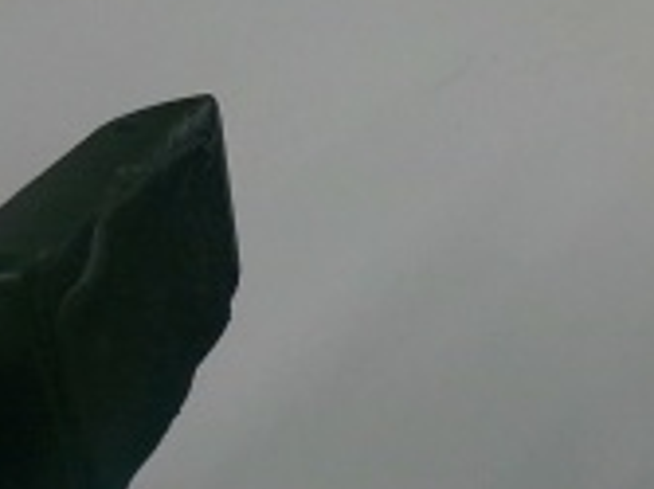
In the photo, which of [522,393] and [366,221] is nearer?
[522,393]

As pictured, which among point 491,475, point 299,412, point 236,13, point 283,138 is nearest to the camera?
point 491,475

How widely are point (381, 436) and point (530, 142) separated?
9.6 centimetres

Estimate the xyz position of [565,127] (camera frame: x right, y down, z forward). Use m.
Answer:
(0.071, -0.035, 0.245)

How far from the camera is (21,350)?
0.07 m

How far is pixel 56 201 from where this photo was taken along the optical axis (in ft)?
0.26

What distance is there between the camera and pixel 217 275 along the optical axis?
3.86 inches

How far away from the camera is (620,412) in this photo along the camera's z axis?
195mm

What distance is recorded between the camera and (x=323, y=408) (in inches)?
8.64

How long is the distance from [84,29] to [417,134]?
14.1 centimetres

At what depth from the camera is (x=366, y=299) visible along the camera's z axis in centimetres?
23.3

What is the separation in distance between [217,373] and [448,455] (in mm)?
66

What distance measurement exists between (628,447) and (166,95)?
0.621ft

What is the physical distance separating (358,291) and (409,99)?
0.07m

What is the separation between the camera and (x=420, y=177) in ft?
0.82

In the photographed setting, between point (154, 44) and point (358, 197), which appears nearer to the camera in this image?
point (358, 197)

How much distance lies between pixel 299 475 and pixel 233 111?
0.411 ft

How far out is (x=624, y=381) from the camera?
0.20 meters

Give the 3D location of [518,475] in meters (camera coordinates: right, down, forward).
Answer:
(0.044, 0.053, 0.195)

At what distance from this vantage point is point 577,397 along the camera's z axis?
0.20 m

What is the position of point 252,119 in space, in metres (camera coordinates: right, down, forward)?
(-0.022, -0.040, 0.281)

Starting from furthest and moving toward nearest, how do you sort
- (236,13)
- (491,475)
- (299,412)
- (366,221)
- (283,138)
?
(236,13) → (283,138) → (366,221) → (299,412) → (491,475)

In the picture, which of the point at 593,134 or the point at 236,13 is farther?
the point at 236,13
